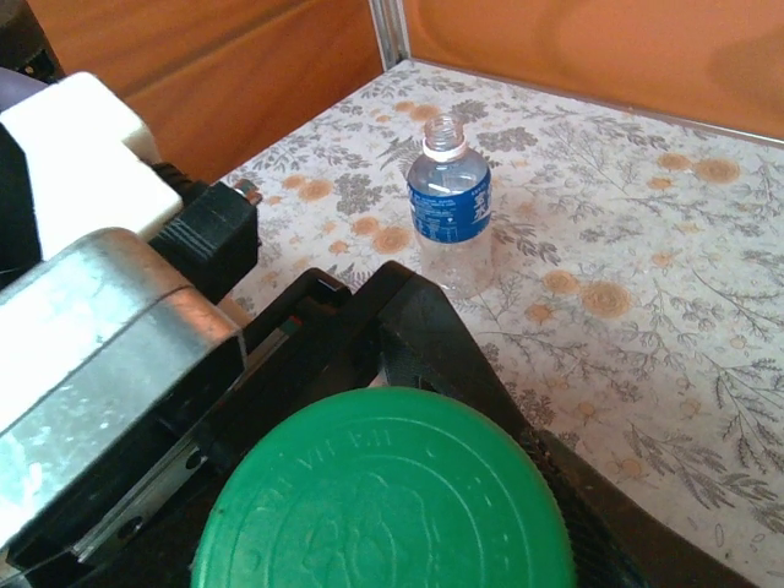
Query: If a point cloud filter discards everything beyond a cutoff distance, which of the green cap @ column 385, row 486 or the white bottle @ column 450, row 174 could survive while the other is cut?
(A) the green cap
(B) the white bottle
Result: A
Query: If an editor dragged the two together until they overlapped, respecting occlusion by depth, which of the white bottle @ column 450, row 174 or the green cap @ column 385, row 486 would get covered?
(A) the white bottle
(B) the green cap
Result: A
